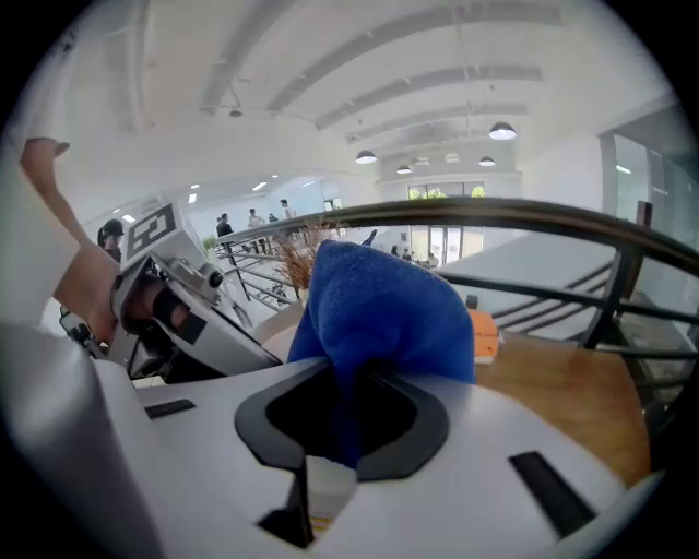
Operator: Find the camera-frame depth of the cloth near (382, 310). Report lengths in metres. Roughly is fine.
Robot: 0.1 m
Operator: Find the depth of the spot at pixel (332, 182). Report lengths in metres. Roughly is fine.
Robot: 5.7 m
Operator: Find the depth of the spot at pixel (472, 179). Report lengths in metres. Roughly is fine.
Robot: 4.9 m
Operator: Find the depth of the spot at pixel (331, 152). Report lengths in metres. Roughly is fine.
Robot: 4.6 m
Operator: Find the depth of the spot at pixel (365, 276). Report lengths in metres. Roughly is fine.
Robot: 0.1 m
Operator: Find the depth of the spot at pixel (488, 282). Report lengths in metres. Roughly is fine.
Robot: 0.4 m
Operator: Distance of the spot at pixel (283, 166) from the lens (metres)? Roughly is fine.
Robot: 3.7 m
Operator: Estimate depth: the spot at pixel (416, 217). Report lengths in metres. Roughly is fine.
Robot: 0.4 m
